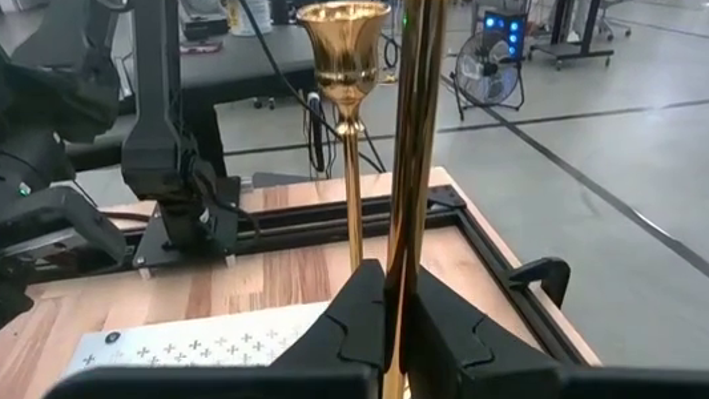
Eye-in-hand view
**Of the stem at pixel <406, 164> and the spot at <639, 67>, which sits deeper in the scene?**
The spot at <639, 67>.

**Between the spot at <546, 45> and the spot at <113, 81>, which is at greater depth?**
The spot at <546, 45>.

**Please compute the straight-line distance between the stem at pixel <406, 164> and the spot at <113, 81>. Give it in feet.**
1.1 ft.

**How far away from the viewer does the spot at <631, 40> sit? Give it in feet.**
16.8 ft.

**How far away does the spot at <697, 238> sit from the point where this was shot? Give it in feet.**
6.7 ft.

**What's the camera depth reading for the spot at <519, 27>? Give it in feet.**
12.3 ft.

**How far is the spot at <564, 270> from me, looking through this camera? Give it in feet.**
1.6 ft.

